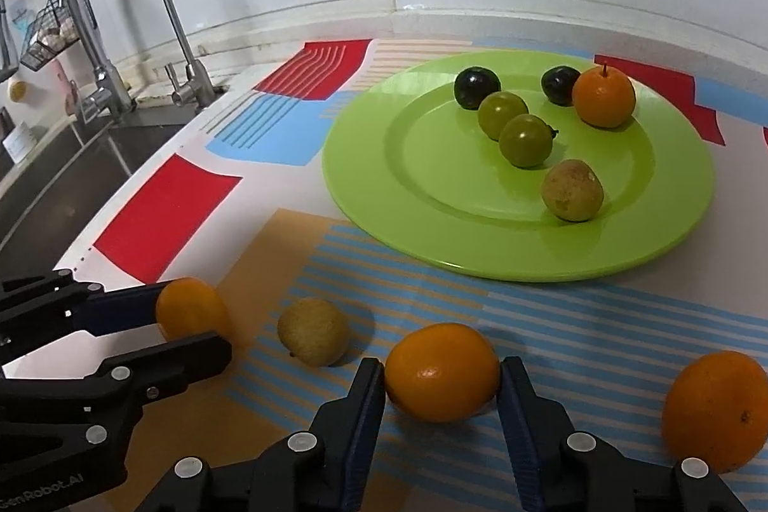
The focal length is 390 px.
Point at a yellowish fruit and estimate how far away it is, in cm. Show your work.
Location: (312, 329)
Edges: (289, 306), (341, 357)
Size in the image = √((341 - 289)² + (357 - 306)²) = 73 px
Real size ≈ 2.6 cm
Distance from the camera = focal length × real size / size in the image = 390 × 2.6 / 73 = 13.9 cm
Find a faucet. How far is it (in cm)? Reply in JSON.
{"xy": [196, 91], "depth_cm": 34.9}
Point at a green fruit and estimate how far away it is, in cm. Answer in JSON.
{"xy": [499, 108], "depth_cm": 20.2}
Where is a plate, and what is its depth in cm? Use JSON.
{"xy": [411, 168], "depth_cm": 20.6}
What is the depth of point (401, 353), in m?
0.112
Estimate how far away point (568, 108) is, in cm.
23.7
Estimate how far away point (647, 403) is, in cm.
12.0
